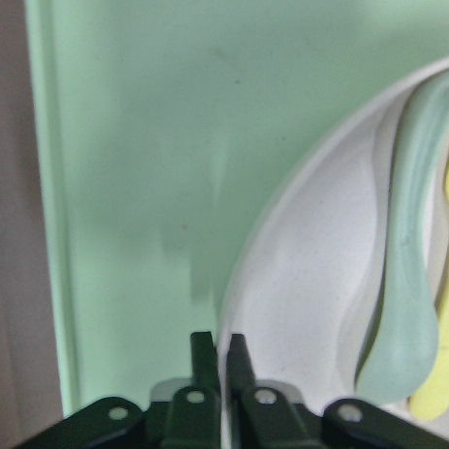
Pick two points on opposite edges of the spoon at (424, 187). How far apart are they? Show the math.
True size ≈ 14.0 cm
Endpoints: (390, 402), (444, 71)
Apparent size = √((444 - 390)² + (402 - 71)²) = 335 px
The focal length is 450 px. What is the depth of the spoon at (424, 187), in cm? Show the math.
Distance from the camera = focal length · true size / apparent size = 450 · 14.0 / 335 = 18.8 cm
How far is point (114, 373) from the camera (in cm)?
17.6
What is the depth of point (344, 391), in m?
0.20
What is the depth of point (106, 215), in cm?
15.5
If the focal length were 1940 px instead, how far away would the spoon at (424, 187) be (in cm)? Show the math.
Distance from the camera = focal length · true size / apparent size = 1940 · 14.0 / 335 = 81.1 cm
